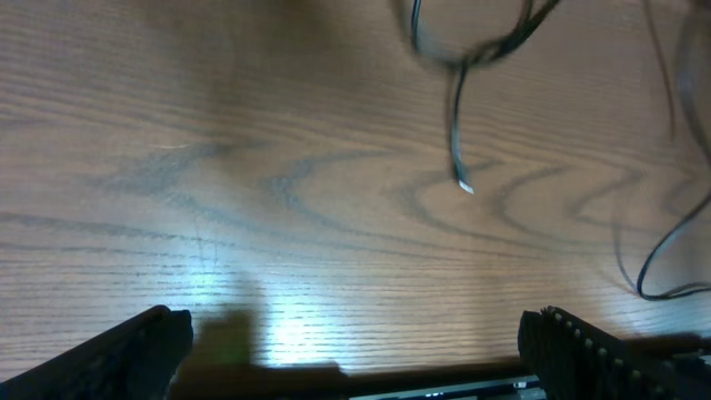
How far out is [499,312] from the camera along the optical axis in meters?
0.36

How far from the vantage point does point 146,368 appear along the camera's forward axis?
7.6cm

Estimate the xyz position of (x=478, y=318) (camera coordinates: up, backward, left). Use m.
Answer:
(-0.115, -0.352, -0.117)

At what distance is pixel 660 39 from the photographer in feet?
1.30

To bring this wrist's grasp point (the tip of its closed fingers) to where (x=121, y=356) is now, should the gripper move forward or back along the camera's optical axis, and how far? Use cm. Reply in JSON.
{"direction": "back", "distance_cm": 2.6}

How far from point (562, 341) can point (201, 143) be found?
261 millimetres

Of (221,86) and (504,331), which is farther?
(504,331)

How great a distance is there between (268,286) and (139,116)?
0.16 m

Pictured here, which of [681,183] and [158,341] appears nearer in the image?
[158,341]

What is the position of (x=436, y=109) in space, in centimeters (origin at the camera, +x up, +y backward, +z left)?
(8.2, -32.3, -7.0)

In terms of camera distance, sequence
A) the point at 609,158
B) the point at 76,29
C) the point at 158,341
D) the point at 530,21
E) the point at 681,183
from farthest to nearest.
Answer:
the point at 681,183
the point at 609,158
the point at 530,21
the point at 76,29
the point at 158,341

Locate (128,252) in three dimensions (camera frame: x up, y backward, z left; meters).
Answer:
(-0.038, -0.261, 0.167)

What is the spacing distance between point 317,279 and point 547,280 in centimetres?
24.2

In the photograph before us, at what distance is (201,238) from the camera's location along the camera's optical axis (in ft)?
0.90

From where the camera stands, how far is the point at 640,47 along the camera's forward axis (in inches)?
15.27

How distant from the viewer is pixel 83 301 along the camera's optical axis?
0.26 m

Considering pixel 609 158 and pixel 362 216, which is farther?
pixel 609 158

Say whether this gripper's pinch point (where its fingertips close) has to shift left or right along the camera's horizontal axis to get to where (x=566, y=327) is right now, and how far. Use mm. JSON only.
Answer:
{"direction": "right", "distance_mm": 47}

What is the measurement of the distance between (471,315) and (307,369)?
6.41 inches

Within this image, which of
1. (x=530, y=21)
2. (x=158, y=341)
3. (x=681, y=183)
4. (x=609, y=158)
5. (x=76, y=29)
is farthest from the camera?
(x=681, y=183)

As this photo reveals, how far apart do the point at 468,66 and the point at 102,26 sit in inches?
11.39

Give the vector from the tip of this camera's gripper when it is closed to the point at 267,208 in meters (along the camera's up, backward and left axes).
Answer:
(0.028, -0.192, 0.071)

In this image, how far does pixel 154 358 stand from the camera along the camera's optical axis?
79 millimetres

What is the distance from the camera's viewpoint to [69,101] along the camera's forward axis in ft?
0.80

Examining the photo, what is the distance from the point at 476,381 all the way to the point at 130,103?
0.37m

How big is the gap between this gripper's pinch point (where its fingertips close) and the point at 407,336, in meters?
0.26

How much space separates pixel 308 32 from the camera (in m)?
0.29
